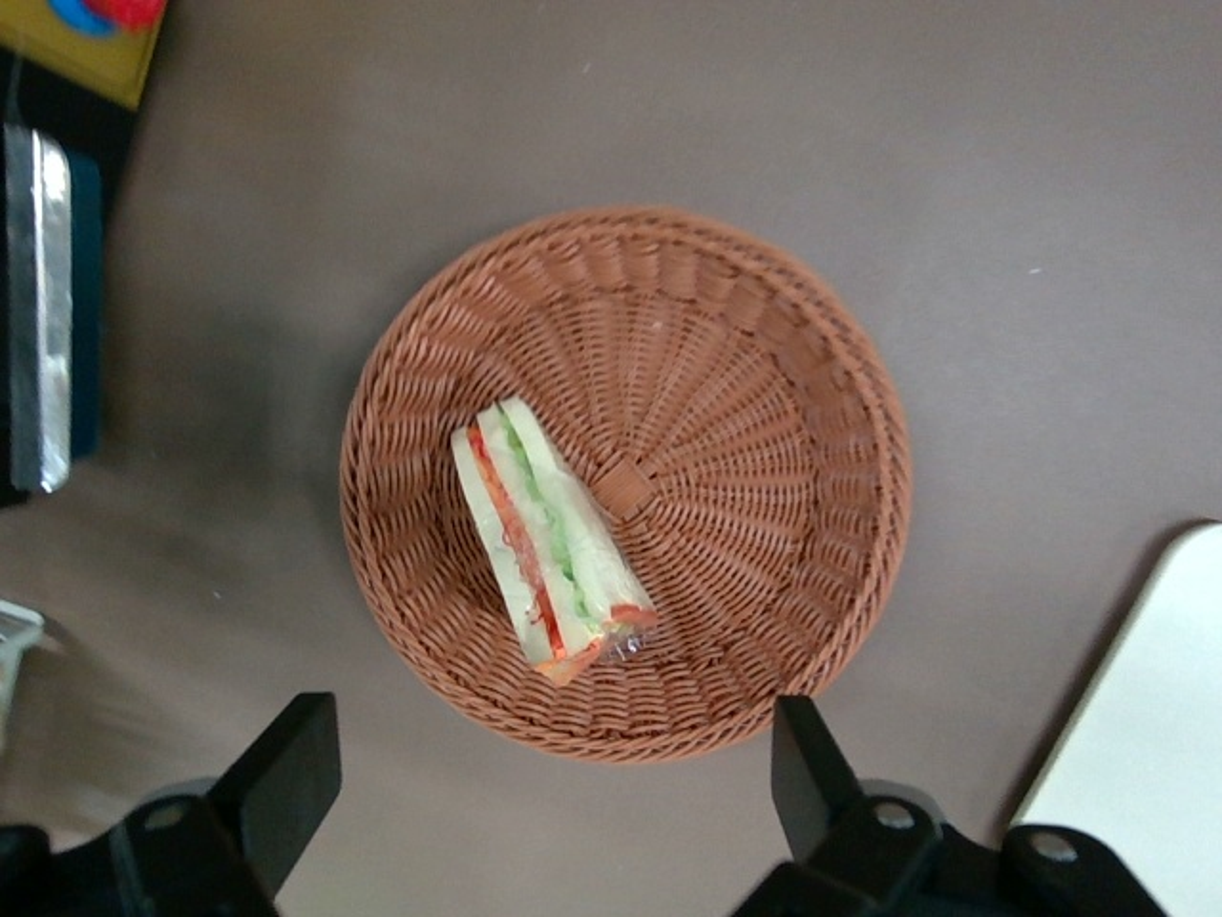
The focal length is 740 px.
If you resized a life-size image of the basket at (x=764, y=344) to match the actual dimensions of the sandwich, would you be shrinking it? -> yes
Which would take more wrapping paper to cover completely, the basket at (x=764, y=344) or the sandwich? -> the basket
